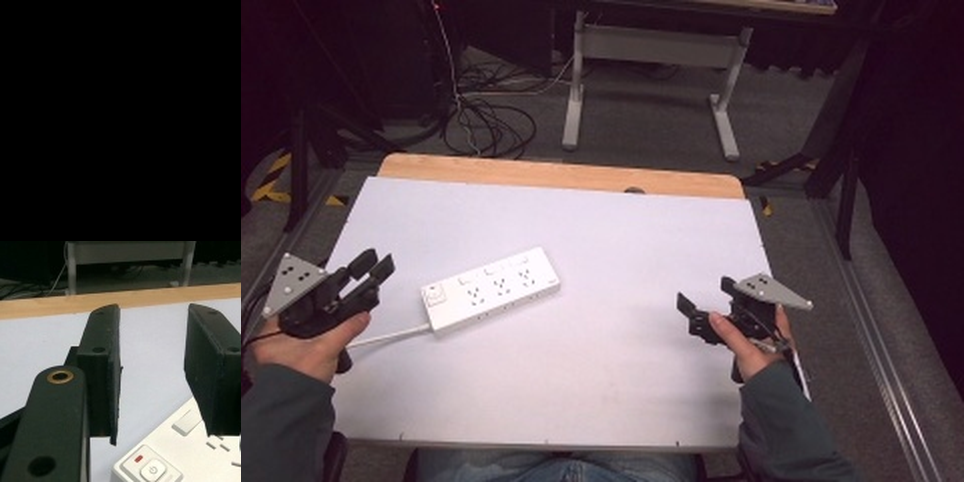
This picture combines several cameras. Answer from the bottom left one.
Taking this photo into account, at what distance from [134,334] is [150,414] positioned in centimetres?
14.8

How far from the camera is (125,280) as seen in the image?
87.26 inches

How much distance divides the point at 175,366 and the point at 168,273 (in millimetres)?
2176

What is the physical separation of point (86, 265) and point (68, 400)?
2.280m

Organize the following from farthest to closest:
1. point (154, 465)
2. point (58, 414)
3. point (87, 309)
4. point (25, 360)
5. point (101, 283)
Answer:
point (101, 283) → point (87, 309) → point (25, 360) → point (154, 465) → point (58, 414)

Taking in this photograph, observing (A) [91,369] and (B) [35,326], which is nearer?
(A) [91,369]

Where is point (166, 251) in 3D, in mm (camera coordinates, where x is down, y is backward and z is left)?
(-735, -1956, -311)

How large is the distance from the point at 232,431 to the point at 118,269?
242.6 centimetres

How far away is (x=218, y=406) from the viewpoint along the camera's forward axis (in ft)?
0.285

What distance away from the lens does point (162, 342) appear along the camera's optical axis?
0.403 m

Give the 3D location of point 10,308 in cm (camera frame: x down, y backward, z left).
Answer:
(-8.7, -49.3, 17.9)

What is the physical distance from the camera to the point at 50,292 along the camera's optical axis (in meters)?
1.967

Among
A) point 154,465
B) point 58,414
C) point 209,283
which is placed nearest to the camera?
point 58,414

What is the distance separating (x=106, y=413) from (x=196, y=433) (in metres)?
0.187

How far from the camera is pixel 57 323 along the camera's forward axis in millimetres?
431

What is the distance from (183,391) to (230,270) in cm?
265.1

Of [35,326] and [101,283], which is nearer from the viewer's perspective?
[35,326]

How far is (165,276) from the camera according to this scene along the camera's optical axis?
91.95 inches

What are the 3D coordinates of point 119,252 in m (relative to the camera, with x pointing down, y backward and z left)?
(-0.691, -1.875, 0.003)

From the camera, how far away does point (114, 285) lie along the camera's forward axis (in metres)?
2.130

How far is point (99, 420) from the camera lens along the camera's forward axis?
0.086 m

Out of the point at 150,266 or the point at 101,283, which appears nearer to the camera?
the point at 101,283

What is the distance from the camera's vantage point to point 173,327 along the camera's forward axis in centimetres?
43.9
